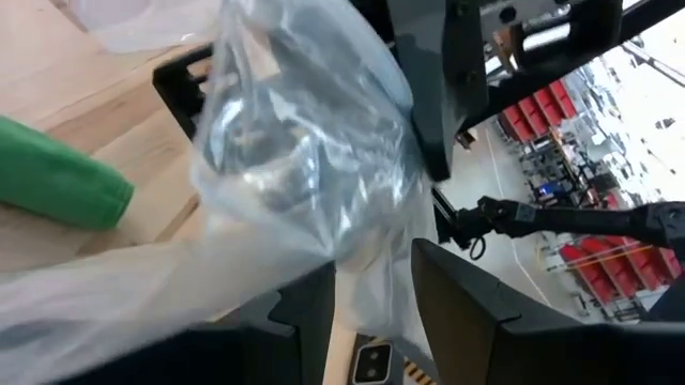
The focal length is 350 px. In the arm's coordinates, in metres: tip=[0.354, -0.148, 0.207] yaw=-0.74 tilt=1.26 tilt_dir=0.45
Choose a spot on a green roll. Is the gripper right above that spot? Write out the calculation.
Green roll: pixel (58, 183)
Going straight down, the gripper lands at: (107, 376)
Error right in the image ≈ -0.080 m
Error up in the image ≈ 0.088 m
Image right, in the arm's axes = (cos(yaw), sin(yaw)) = (cos(-0.74), sin(-0.74)) = (0.738, -0.674)
Image up, in the arm's axes = (-sin(yaw), cos(yaw)) = (0.674, 0.738)
Move = error right · image right + error up · image up = -0.080 · (0.738, -0.674) + 0.088 · (0.674, 0.738) = (0.000, 0.119) m
Target = tip + move = (0.354, -0.148) + (0.000, 0.119) = (0.354, -0.029) m
Distance to move = √(0.000² + 0.119²) = 0.119 m
Lined up (within 0.02 m)? 0.119 ≥ 0.02, so no
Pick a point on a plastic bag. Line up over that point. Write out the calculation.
Plastic bag: pixel (132, 25)
Going straight down, the gripper lands at: (107, 376)
Error right in the image ≈ -0.115 m (measured in the arm's xy plane; from this camera angle, the point appears right of the landing spot)
Error up in the image ≈ 0.310 m
Image right, in the arm's axes = (cos(yaw), sin(yaw)) = (cos(-0.74), sin(-0.74)) = (0.738, -0.674)
Image up, in the arm's axes = (-sin(yaw), cos(yaw)) = (0.674, 0.738)
Move = error right · image right + error up · image up = -0.115 · (0.738, -0.674) + 0.310 · (0.674, 0.738) = (0.124, 0.306) m
Target = tip + move = (0.354, -0.148) + (0.124, 0.306) = (0.478, 0.158) m
Distance to move = √(0.124² + 0.306²) = 0.330 m
Lined up to begin with (within 0.02 m)? 0.330 ≥ 0.02, so no
